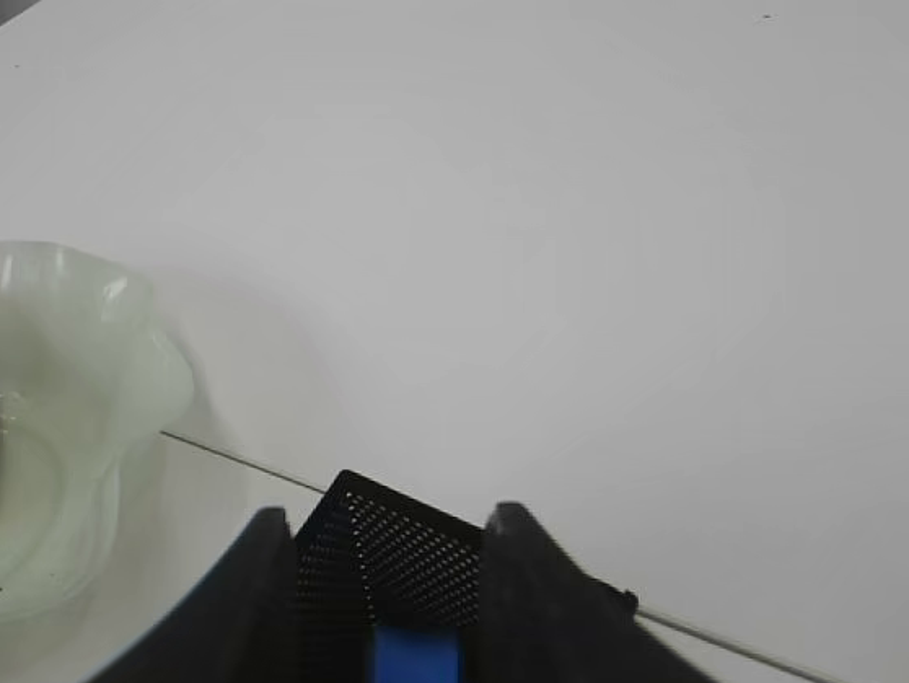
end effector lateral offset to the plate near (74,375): Left by 134 mm.
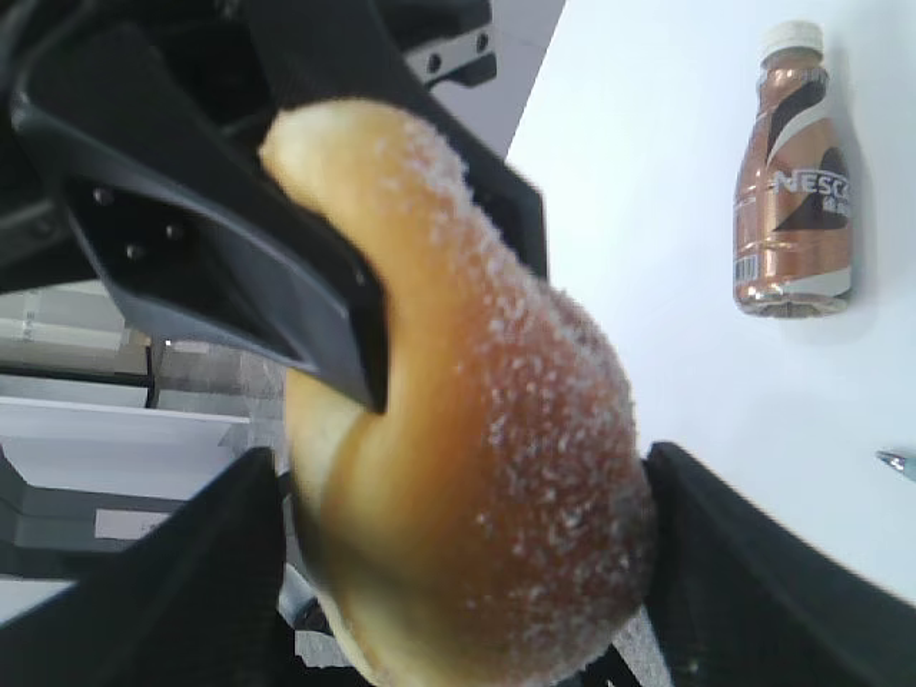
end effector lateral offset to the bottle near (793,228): Right by 182 mm.
